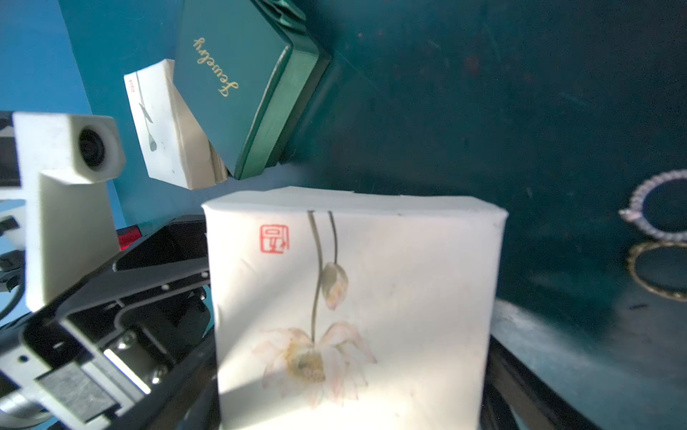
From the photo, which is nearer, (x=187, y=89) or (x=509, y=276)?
(x=509, y=276)

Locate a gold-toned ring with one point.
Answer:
(658,270)

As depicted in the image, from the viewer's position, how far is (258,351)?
0.069 meters

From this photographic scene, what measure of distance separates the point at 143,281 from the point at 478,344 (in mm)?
131

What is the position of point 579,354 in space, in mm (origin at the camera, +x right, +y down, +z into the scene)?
(94, 54, 95)

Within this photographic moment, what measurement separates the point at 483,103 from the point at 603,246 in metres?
0.063

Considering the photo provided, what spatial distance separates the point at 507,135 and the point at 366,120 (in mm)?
62

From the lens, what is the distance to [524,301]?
102 millimetres

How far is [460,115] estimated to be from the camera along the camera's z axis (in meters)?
0.099

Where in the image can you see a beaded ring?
(658, 208)

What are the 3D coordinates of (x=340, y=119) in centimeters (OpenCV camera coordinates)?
(-0.1, -4.6, 13.3)

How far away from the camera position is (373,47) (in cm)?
11.4

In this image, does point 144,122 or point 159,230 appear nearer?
point 159,230

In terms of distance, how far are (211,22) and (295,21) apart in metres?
0.049

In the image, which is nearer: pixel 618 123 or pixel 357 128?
pixel 618 123

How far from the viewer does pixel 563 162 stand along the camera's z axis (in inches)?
3.32

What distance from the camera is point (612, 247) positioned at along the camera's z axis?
0.082 meters

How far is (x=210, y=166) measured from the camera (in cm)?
19.8

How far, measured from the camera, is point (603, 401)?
9.4cm
